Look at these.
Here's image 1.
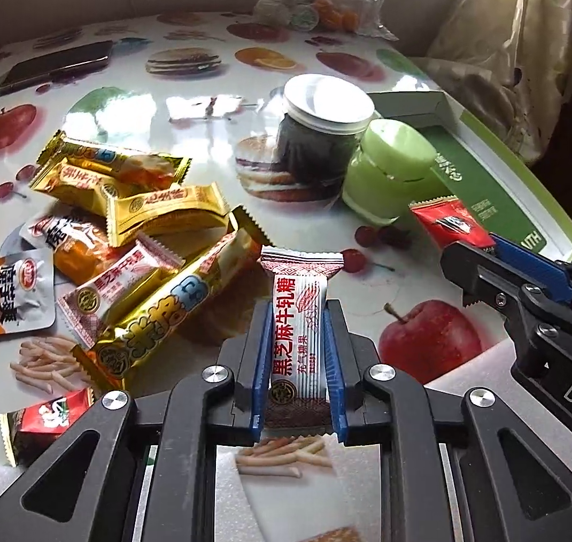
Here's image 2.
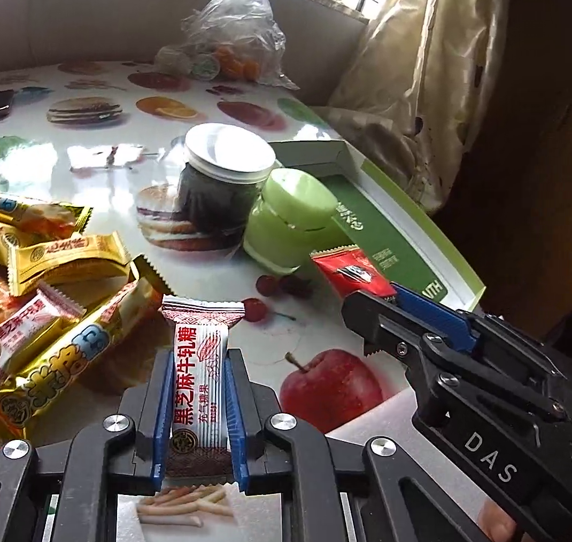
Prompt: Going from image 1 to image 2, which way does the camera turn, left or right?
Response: Right.

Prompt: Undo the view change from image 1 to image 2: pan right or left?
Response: Left.

